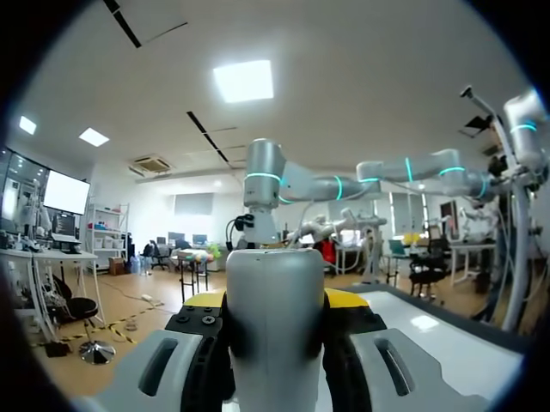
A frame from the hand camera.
[request] The spot at pixel (167, 160) further away than the spot at pixel (271, 71)?
[reply] yes
[request] What distance separates the spot at pixel (155, 254) from the camera? I need it in meters. Number only.
[reply] 3.8
[request] Of the spot at pixel (219, 133) and the spot at pixel (214, 186), which has the smaller depth?
[reply] spot at pixel (219, 133)
[request] Tell me the distance from the camera to the spot at pixel (367, 122). I need it in meters. Number only.
[reply] 2.3
[request] So how far away from us is the spot at pixel (397, 196) in this picture? I need it in meters. Number only.
[reply] 4.5
